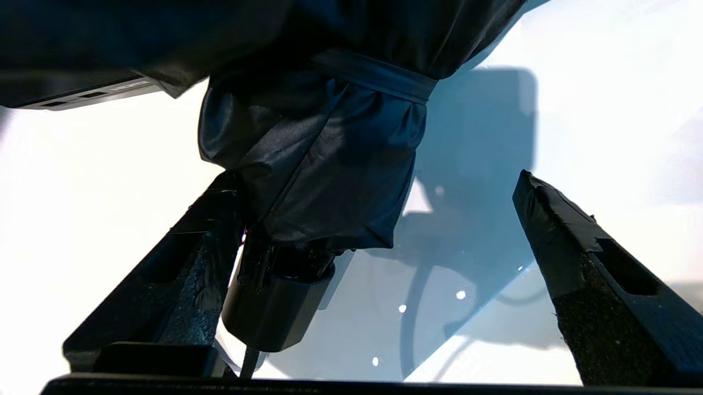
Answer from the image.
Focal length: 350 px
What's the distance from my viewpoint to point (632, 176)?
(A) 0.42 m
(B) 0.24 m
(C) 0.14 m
B
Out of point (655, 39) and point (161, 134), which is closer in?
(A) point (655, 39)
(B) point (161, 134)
B
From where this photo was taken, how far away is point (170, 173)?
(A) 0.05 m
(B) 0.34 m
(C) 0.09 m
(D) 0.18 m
D
